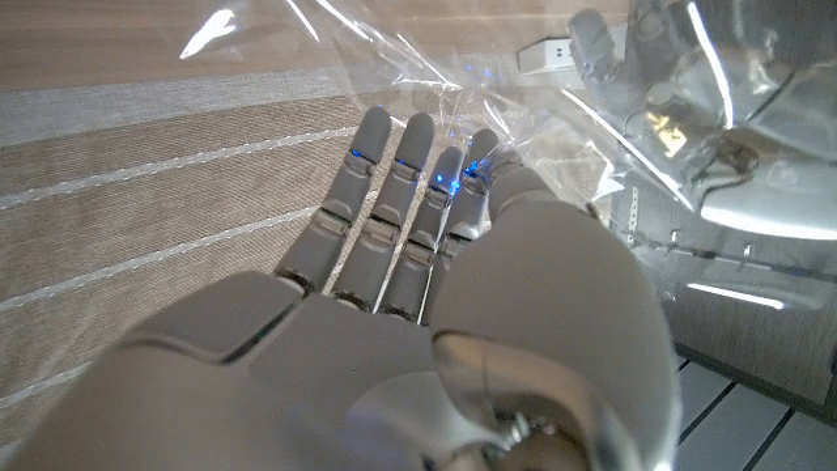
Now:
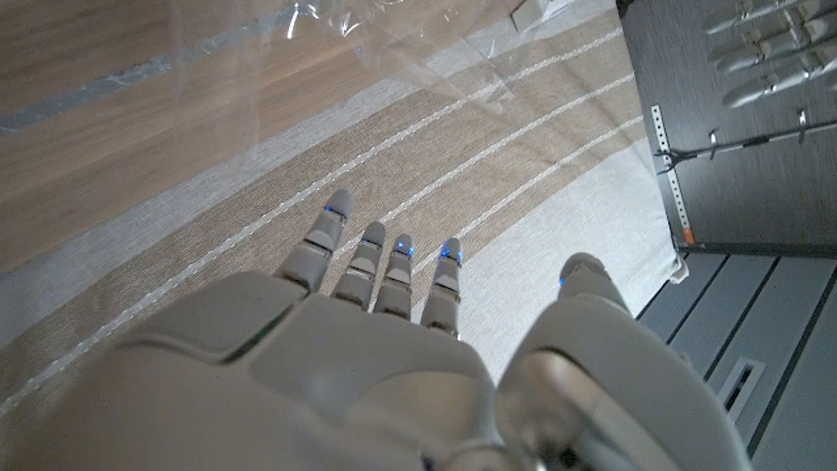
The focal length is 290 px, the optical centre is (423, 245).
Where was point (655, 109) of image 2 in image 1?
[635, 190]
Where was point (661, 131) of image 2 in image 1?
[634, 211]
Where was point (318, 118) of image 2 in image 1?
[273, 76]
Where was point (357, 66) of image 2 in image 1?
[321, 42]
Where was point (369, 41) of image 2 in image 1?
[332, 23]
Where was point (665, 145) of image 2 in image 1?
[633, 226]
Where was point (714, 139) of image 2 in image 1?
[674, 238]
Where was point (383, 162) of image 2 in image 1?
[334, 150]
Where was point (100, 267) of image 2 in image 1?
out of view
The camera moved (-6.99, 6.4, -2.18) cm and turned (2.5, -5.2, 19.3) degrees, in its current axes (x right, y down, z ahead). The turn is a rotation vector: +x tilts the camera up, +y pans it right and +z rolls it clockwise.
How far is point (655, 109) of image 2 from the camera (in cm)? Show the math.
In image 1: (635, 190)
Lens distortion: small, but non-square pixels can throw off triangulation
Depth by eye ≈ 183.6 cm
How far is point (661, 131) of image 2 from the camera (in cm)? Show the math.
In image 1: (634, 211)
Lens distortion: small, but non-square pixels can throw off triangulation
Depth by eye ≈ 186.5 cm
